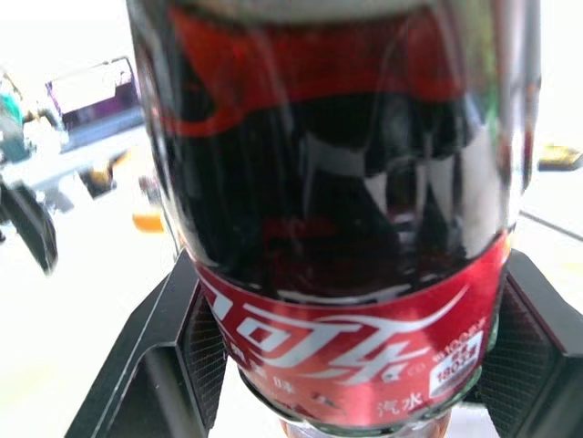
[request] Compare the depth of point [318, 38] and point [230, 317]; which is closer to the camera?
[reply] point [318, 38]
[request] Can you estimate how far point [270, 13] is from point [227, 295]? No need to be exact. Say it as you would aloud.
[reply] four centimetres
[request] Which is at a greater distance from the camera, point [270, 13] or point [412, 417]?
[reply] point [412, 417]
[request] does the camera sit more than 8 centimetres from point [227, 295]
Answer yes or no.
[reply] no
[request] How far is point [318, 38] to point [230, 317]? No need to be exact. Say it as you would aloud.
[reply] four centimetres
[request] depth of point [164, 341]
No need to be exact. Say it as you would aloud.
[reply] six centimetres
